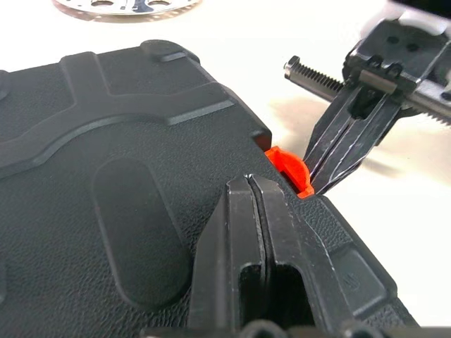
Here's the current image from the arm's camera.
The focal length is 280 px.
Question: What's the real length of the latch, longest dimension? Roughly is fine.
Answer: 3 cm

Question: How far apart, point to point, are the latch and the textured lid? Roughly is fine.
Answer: 7 cm

